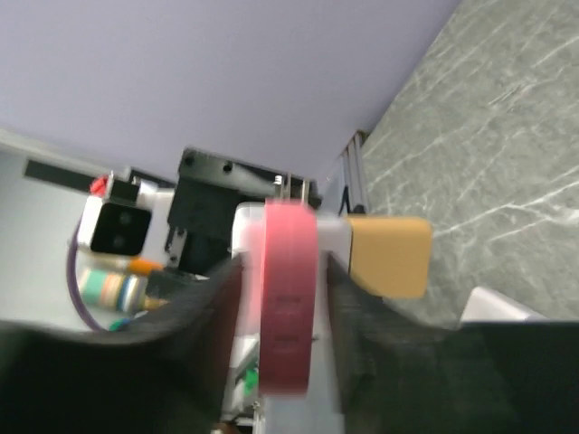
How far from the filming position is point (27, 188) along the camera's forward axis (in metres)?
2.746

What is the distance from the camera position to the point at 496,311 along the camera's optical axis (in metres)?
0.280

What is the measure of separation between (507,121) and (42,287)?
306.0 centimetres

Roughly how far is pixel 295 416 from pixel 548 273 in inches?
20.24

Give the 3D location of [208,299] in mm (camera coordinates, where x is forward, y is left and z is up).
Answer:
(92, 23, -22)

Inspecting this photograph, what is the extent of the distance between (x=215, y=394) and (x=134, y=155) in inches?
32.36

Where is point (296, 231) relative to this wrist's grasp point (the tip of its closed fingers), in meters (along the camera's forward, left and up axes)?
(-0.021, -0.005, 0.013)

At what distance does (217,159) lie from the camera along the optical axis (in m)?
0.249

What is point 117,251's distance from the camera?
10.31 inches

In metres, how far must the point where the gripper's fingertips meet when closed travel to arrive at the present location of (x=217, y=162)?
0.125

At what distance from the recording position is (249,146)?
78.2 cm

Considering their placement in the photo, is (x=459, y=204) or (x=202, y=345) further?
(x=459, y=204)

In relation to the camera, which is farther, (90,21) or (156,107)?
(156,107)

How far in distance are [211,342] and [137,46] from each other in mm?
684

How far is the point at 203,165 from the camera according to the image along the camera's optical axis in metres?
0.252

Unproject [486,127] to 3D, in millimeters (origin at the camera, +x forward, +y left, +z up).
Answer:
(393, -211, 97)

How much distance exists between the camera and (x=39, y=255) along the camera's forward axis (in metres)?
2.613

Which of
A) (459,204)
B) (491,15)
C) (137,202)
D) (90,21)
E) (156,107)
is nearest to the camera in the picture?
(137,202)

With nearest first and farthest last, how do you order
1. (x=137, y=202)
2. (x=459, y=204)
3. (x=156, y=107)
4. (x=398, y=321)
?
(x=398, y=321), (x=137, y=202), (x=459, y=204), (x=156, y=107)

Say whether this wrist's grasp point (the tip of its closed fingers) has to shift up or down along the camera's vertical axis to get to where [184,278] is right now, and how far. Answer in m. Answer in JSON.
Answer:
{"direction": "down", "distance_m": 0.027}

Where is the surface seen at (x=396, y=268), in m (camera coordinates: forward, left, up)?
(0.195, -0.055, -0.029)

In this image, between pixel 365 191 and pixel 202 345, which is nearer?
pixel 202 345

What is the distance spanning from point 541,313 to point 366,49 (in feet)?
1.659

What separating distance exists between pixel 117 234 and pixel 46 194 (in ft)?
10.184

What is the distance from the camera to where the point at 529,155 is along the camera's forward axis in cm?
32.8

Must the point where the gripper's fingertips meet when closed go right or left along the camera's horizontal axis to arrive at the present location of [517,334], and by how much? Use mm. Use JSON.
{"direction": "right", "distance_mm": 26}

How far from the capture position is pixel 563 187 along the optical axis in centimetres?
28.9
